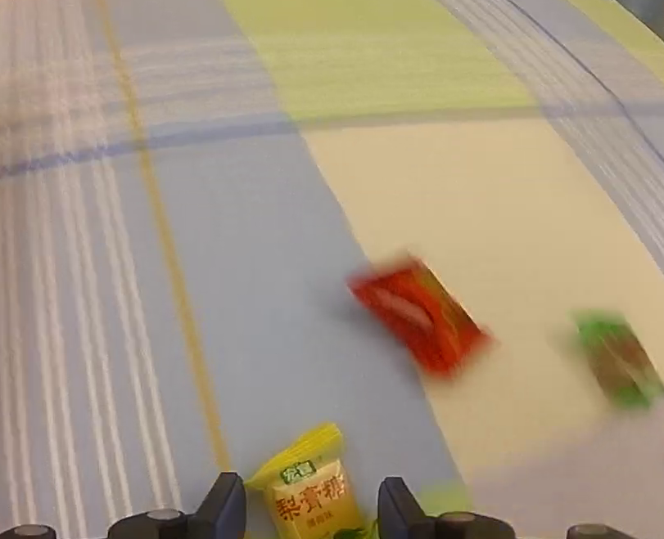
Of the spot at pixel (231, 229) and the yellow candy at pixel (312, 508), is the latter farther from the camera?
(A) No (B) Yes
(A)
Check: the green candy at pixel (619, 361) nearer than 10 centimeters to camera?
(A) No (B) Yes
(A)
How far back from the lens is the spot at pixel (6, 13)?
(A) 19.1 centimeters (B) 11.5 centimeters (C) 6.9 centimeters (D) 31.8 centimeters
(D)
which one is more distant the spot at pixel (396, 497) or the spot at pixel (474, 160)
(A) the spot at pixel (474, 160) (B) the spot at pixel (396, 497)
(A)
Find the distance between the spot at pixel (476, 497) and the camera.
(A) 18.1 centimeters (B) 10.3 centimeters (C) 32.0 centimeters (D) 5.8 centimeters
(A)
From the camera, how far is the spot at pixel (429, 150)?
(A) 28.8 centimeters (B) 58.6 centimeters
(A)
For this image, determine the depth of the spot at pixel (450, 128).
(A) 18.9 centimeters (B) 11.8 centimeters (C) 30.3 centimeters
(C)
